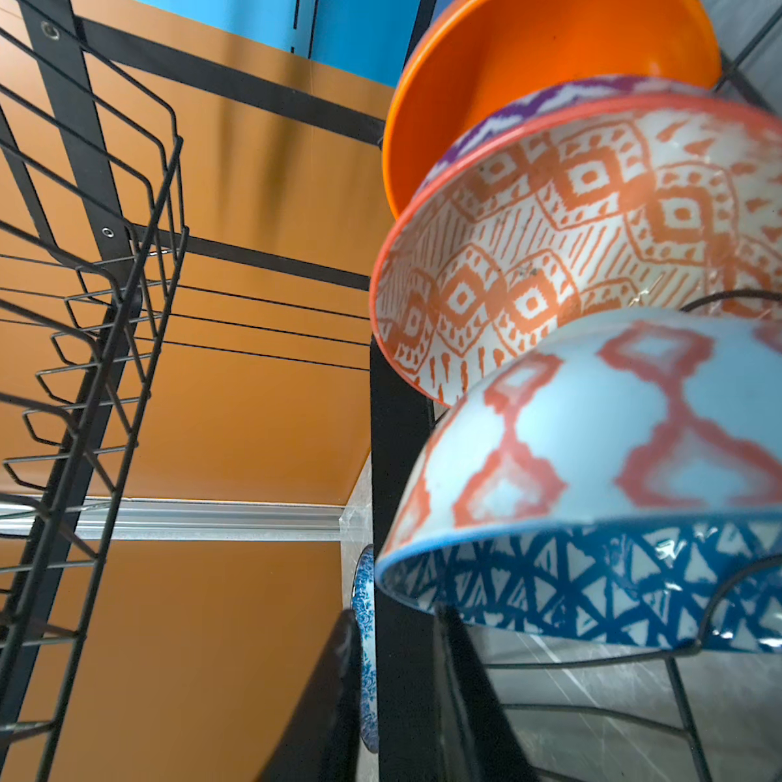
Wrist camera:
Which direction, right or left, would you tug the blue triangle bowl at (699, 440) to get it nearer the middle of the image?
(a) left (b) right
a
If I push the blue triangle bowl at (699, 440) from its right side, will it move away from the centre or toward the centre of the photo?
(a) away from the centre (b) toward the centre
b
